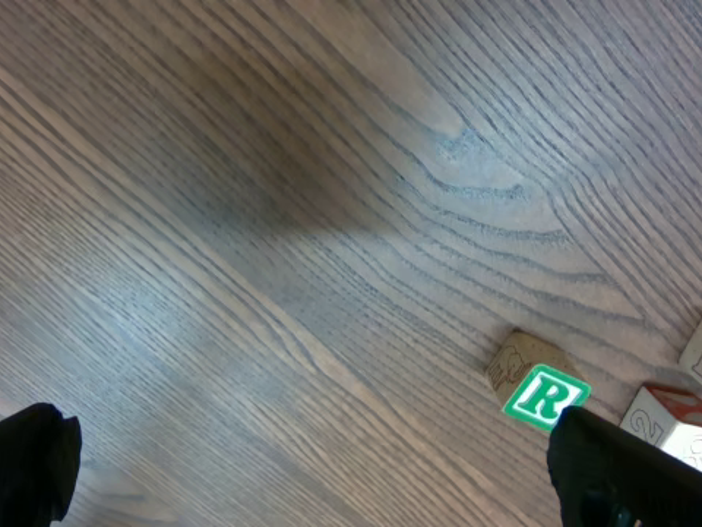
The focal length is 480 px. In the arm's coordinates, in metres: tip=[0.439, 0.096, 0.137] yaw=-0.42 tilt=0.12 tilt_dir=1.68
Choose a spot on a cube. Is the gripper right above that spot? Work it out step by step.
Cube: pixel (670, 417)
Going straight down, the gripper lands at: (314, 232)
Gap right in the image ≈ 0.171 m
Gap up in the image ≈ -0.078 m
Image right, in the arm's axes = (cos(yaw), sin(yaw)) = (cos(-0.42), sin(-0.42)) = (0.913, -0.408)
Image up, in the arm's axes = (-sin(yaw), cos(yaw)) = (0.408, 0.913)
Move = gap right * image right + gap up * image up = 0.171 * (0.913, -0.408) + (-0.078) * (0.408, 0.913) = (0.124, -0.141) m
Goal = tip + move = (0.439, 0.096) + (0.124, -0.141) = (0.563, -0.045) m
Distance to move = sqrt(0.124^2 + (-0.141)^2) = 0.188 m
Lined up (within 0.02 m)? 0.188 >= 0.02, so no
